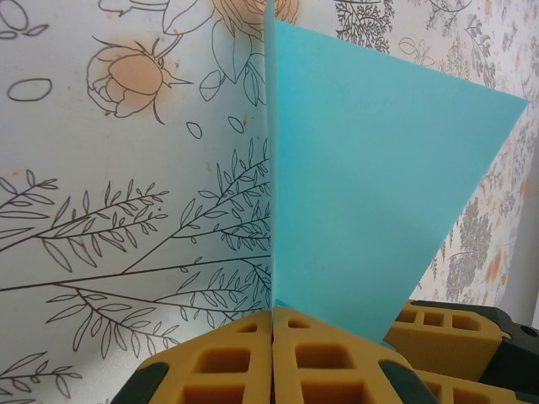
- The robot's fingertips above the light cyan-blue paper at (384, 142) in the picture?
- Nope.
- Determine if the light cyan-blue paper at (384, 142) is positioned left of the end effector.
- Nope.
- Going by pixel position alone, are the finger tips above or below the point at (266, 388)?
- Above.
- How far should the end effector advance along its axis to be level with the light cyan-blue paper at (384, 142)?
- Approximately 0.044m.
